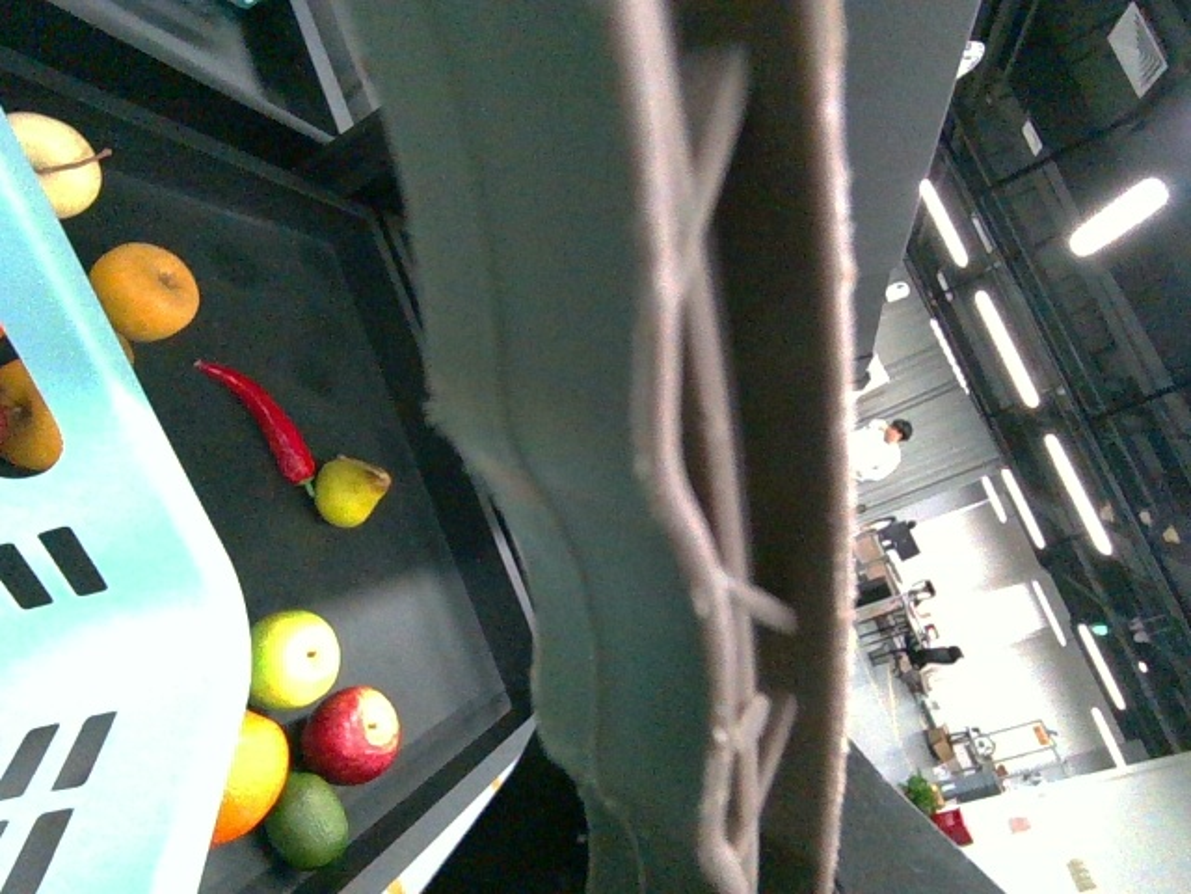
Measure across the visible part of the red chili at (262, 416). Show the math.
True size ≈ 12.8 cm
Edges: (221, 365), (311, 476)
Size in pixels = √((311 − 221)² + (476 − 365)²) = 143 px
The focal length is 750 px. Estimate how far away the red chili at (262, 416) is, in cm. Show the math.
Distance from the camera = focal length × true size / size in pixels = 750 × 12.8 / 143 = 67.1 cm
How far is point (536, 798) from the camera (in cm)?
6.6
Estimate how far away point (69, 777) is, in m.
0.196
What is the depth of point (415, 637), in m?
0.786
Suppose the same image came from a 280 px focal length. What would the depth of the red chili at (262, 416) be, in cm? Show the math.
Distance from the camera = focal length × true size / size in pixels = 280 × 12.8 / 143 = 25.1 cm
